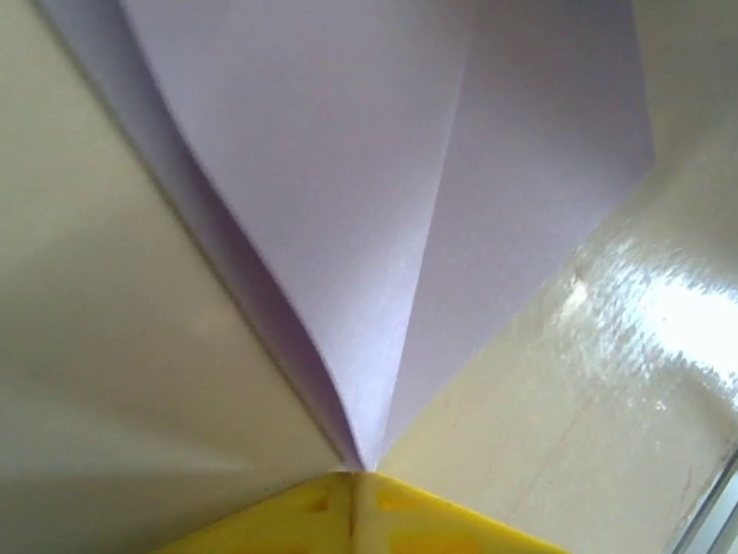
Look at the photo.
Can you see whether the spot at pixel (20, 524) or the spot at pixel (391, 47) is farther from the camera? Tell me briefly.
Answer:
That's the spot at pixel (391, 47).
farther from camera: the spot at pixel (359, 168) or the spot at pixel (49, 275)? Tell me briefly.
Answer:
That's the spot at pixel (359, 168).
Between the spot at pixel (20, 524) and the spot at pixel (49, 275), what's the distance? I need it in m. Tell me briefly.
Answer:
Close to 0.030 meters.
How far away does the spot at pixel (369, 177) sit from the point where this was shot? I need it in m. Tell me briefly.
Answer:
It's about 0.086 meters away.
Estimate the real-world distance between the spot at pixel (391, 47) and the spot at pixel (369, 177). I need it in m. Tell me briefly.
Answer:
approx 0.019 meters
